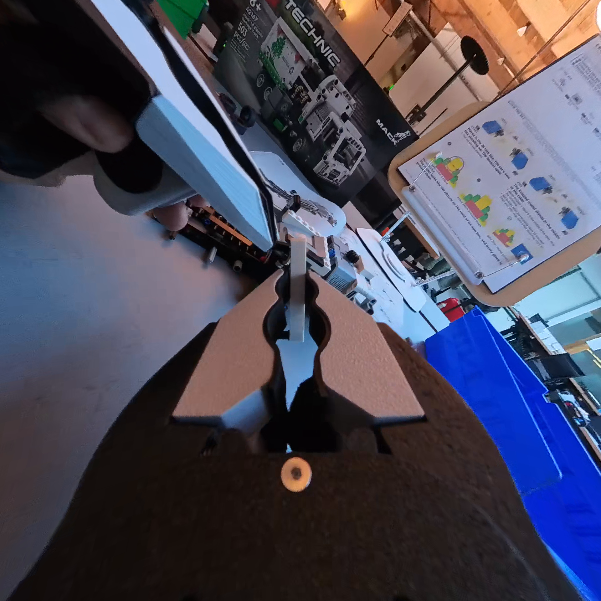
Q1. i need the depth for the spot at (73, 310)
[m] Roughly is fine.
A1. 0.13 m

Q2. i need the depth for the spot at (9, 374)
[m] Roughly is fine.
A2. 0.10 m

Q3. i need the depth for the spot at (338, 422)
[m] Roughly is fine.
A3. 0.07 m

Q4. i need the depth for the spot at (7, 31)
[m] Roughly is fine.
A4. 0.07 m

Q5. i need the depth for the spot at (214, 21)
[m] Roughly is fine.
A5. 1.34 m

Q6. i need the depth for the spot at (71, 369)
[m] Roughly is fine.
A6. 0.12 m

